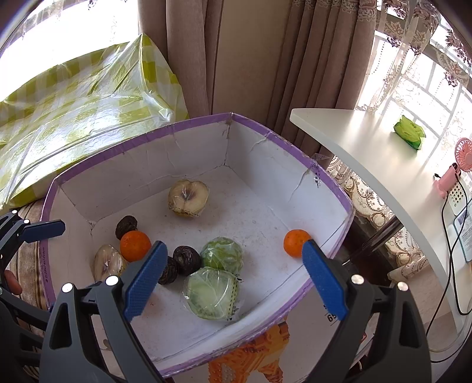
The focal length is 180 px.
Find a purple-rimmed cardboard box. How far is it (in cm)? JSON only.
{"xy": [268, 190], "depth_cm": 29.8}
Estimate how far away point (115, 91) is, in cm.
34.4
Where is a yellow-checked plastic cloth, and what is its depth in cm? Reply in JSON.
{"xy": [100, 99], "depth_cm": 33.7}
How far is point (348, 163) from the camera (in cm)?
23.6
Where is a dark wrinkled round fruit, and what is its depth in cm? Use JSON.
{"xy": [187, 258], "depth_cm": 20.4}
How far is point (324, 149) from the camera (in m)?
0.650
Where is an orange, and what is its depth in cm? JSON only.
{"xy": [294, 239], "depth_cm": 23.6}
